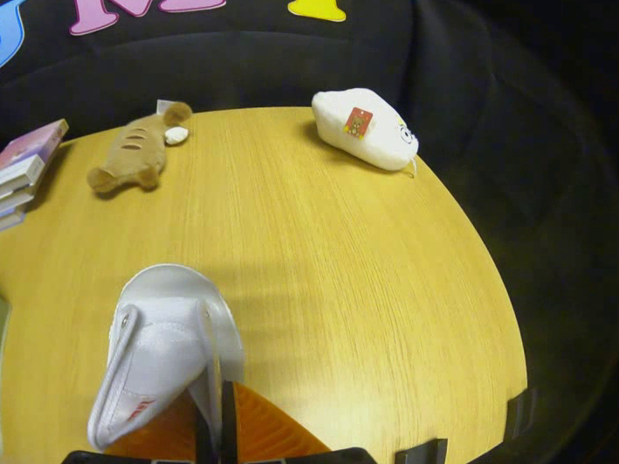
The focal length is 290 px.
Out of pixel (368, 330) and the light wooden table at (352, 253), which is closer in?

pixel (368, 330)

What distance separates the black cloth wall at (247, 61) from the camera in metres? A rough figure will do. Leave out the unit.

0.58

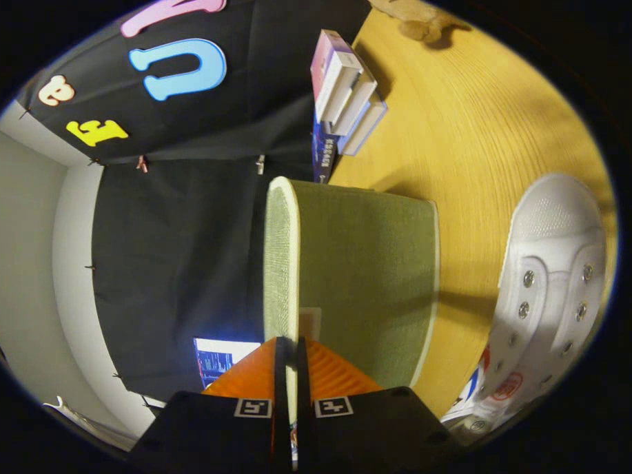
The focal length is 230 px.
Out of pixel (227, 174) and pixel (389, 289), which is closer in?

pixel (389, 289)

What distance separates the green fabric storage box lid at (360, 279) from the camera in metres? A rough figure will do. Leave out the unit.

0.17

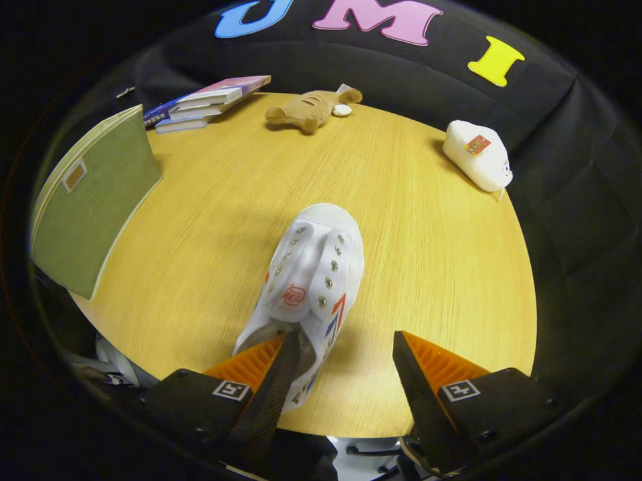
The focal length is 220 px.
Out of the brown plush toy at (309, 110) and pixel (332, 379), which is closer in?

pixel (332, 379)

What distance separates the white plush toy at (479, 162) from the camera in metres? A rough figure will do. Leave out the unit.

0.31

